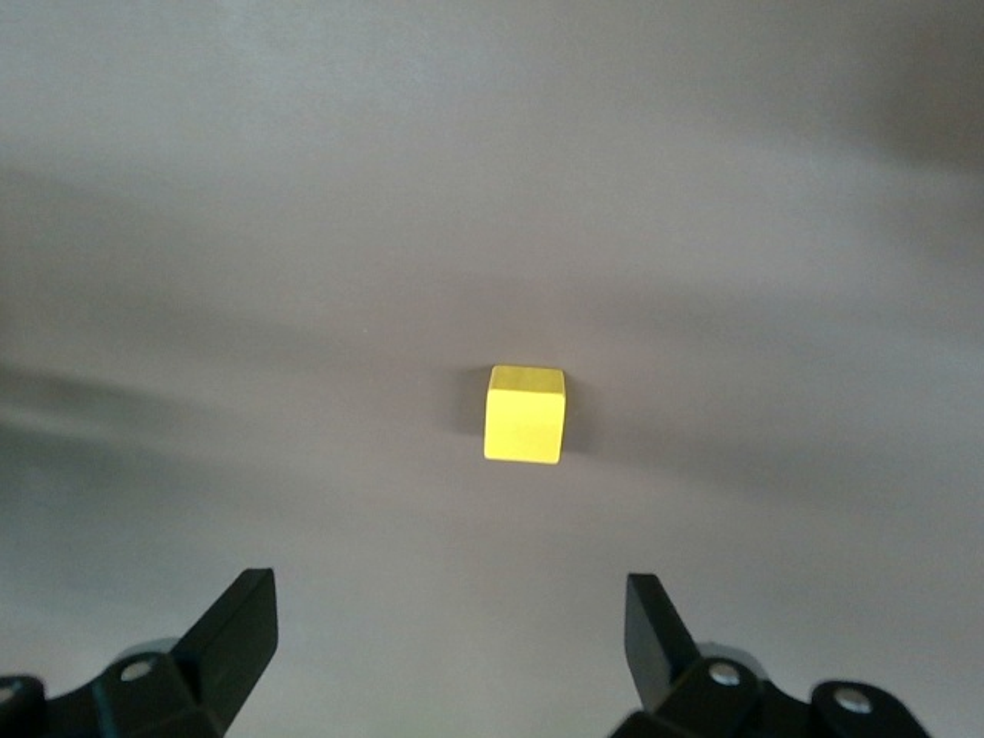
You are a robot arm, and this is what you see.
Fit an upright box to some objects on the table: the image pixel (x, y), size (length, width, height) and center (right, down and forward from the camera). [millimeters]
- yellow cube: [525, 406], [52, 49, 50], [22, 26, 401] mm

